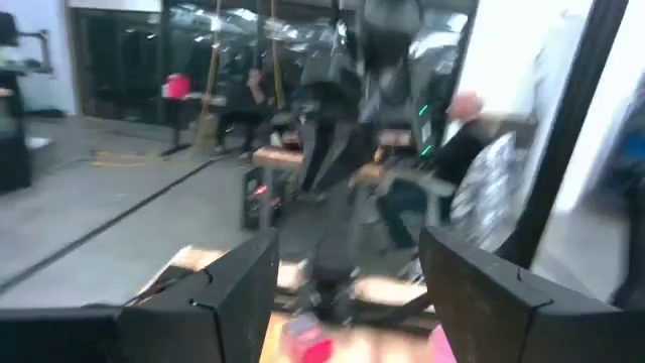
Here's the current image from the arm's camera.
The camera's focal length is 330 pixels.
(1) By how much does the camera's distance to point (194, 207) exceed its distance to point (494, 279)?
Solution: 3.05 metres.
(2) Which is at a greater distance from the camera, point (58, 28) or point (22, 237)?
Solution: Point (58, 28).
(3) Give me the depth of point (65, 54).
Solution: 4.55 metres.
(4) Please give distance of point (494, 279) from point (152, 119).
Solution: 5.77 metres.
(5) Verify: point (152, 119) has smaller depth from the camera than point (604, 21). Return a boolean.
Solution: False
(6) Checking: how far is point (604, 21) from point (58, 28)?
Solution: 5.95 metres.
